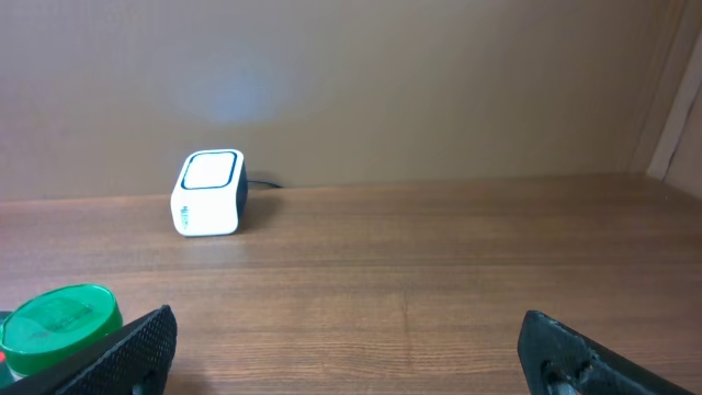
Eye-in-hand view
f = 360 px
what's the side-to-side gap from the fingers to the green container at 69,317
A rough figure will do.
Left 19 centimeters

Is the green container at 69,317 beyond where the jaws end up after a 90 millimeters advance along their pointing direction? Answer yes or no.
Yes

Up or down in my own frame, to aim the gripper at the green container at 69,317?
Down

